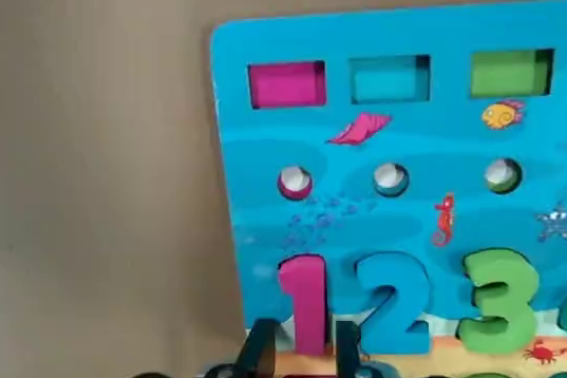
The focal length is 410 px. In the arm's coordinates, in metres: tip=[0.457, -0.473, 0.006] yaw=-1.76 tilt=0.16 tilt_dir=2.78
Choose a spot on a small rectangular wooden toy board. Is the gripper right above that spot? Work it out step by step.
Small rectangular wooden toy board: pixel (433, 214)
Where the gripper would land: (307, 341)
Error right in the picture: about 0.044 m
Error up in the picture: about 0.050 m
Picture right, in the arm's axes = (cos(yaw), sin(yaw)) = (cos(-1.76), sin(-1.76)) = (-0.188, -0.982)
Picture up, in the arm's axes = (-sin(yaw), cos(yaw)) = (0.982, -0.188)
Move = error right * picture right + error up * picture up = 0.044 * (-0.188, -0.982) + 0.050 * (0.982, -0.188) = (0.041, -0.053) m
Goal = tip + move = (0.457, -0.473) + (0.041, -0.053) = (0.498, -0.526) m
Distance to move = sqrt(0.041^2 + (-0.053)^2) = 0.067 m
Lined up (within 0.02 m)? 0.067 >= 0.02, so no
